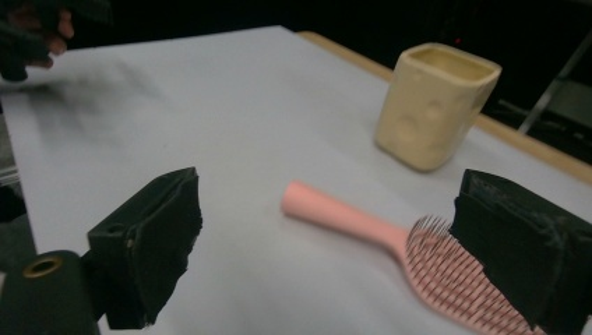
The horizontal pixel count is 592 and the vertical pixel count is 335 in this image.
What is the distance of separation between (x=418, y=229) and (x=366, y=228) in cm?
4.6

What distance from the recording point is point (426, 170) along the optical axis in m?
0.342

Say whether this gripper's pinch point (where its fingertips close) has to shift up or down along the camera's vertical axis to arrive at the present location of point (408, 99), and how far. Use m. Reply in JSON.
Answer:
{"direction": "up", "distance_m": 0.075}

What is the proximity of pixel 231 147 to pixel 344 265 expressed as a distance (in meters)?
0.178

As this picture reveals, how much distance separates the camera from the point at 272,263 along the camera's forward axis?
235 millimetres

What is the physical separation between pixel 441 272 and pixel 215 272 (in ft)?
0.543

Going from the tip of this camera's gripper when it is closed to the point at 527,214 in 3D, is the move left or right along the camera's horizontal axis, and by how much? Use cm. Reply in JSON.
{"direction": "right", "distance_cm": 4.3}

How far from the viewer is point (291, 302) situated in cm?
21.3

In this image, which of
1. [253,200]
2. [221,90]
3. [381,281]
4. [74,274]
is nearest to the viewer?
[74,274]

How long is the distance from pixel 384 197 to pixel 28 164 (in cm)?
34.3

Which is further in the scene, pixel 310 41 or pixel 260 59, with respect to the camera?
pixel 310 41

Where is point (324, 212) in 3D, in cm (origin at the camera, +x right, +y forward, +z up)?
(2.4, 25.1, -3.8)

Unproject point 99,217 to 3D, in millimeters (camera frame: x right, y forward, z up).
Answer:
(-162, 249, -41)

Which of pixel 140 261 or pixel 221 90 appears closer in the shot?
pixel 140 261

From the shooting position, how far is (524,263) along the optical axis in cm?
6.6

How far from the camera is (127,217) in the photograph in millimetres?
63

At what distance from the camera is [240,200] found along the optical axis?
0.280 m

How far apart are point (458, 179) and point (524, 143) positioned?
0.210 meters

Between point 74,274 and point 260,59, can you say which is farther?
point 260,59

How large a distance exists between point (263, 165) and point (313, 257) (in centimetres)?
11.8

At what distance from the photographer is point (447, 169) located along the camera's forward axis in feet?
1.147

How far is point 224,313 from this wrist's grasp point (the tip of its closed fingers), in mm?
140

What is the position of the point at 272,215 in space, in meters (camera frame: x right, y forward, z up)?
(-0.020, 0.271, -0.043)

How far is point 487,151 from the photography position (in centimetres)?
38.8

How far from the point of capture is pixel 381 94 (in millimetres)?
481

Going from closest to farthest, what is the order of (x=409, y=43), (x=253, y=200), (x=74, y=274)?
1. (x=74, y=274)
2. (x=253, y=200)
3. (x=409, y=43)

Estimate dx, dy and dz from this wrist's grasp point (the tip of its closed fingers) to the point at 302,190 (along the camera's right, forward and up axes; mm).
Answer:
(-3, 146, -13)
